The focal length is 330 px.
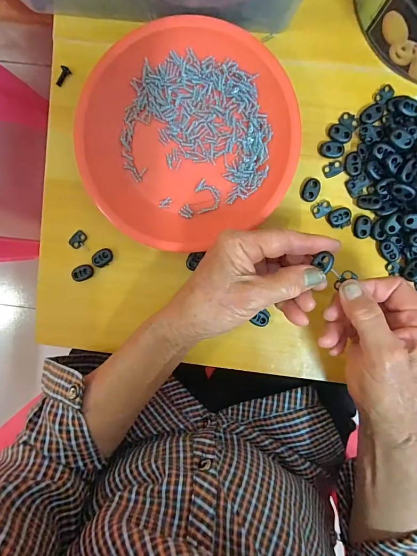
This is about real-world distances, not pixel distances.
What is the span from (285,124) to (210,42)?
9.8cm

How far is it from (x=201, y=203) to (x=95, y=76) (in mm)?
143

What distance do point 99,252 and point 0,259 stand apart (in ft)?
1.477

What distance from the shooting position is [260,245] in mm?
250

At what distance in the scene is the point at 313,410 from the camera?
1.222ft

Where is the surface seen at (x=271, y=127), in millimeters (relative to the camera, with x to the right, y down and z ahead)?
(57, -136, 299)

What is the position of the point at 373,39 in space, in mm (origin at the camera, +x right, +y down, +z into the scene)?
(145, -210, 290)

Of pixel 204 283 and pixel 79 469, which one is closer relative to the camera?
pixel 204 283

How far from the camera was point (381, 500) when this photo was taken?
0.278 metres

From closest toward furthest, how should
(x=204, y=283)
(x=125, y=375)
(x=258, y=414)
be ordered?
(x=204, y=283) → (x=125, y=375) → (x=258, y=414)

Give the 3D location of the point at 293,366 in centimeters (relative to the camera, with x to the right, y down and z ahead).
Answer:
(8.7, 9.1, 33.9)

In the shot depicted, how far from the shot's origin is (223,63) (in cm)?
29.3

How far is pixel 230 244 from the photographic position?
0.246 m

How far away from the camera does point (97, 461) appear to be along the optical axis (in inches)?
12.10

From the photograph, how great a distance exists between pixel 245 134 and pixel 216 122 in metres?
0.029

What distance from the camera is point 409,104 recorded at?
0.957 ft

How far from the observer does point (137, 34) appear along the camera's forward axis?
11.32 inches

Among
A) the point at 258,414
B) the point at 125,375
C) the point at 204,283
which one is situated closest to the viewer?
the point at 204,283

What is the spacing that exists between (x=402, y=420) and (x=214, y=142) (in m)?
0.278

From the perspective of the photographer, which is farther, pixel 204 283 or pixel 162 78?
pixel 162 78

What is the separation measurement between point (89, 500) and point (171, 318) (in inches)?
7.72

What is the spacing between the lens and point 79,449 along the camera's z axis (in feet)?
0.959
